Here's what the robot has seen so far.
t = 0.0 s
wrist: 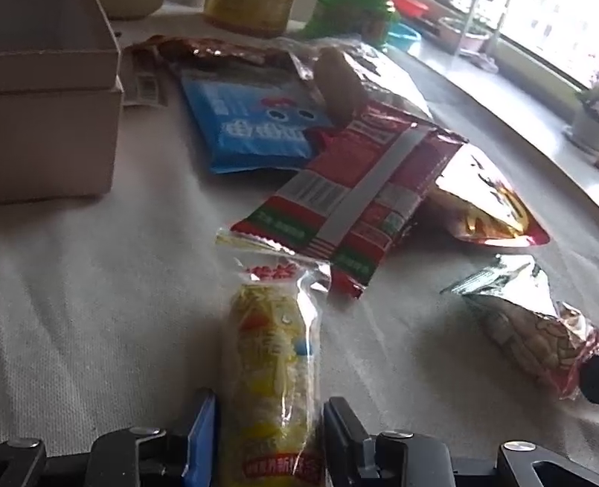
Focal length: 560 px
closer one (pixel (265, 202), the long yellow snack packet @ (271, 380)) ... The long yellow snack packet @ (271, 380)
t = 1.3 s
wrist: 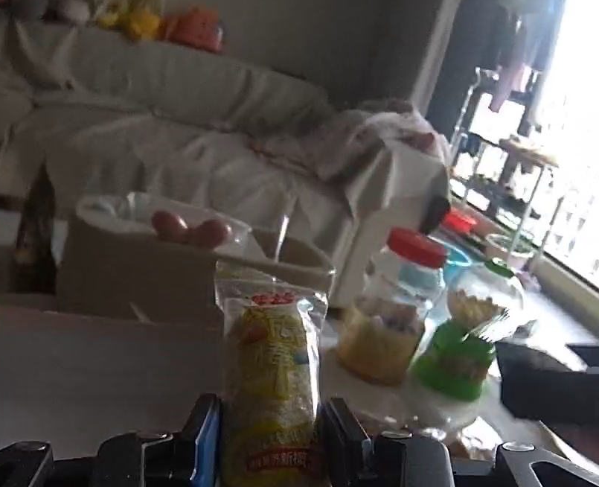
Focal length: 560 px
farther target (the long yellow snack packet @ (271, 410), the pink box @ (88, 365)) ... The pink box
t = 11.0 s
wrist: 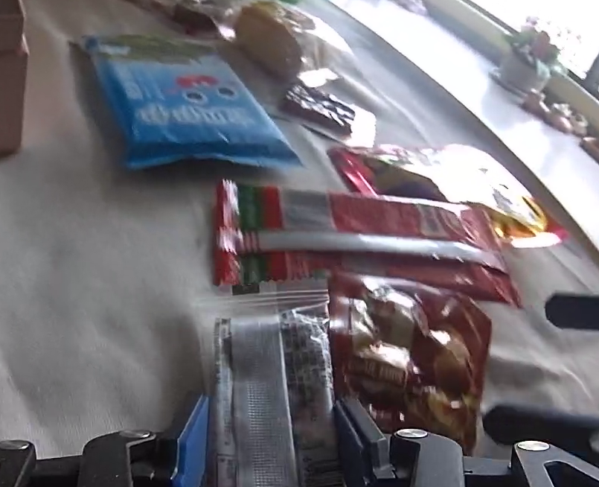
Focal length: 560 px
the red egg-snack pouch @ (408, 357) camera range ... 18 cm
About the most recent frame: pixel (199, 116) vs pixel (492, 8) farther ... Pixel (492, 8)
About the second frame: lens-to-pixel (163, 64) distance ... 196 cm
